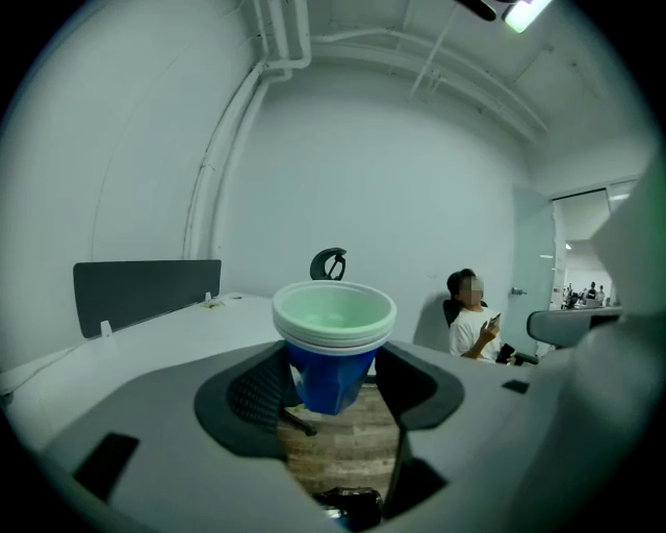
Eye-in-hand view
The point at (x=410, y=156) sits 1160 mm from the camera.
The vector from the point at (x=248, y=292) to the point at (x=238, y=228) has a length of 488 mm.
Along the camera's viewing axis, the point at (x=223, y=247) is 1023 mm out.
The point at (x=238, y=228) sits 1066 mm from the camera.
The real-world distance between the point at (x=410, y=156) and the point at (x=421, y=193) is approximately 361 mm.
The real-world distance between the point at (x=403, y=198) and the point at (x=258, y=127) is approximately 1401 mm.
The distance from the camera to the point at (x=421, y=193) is 1182 mm.
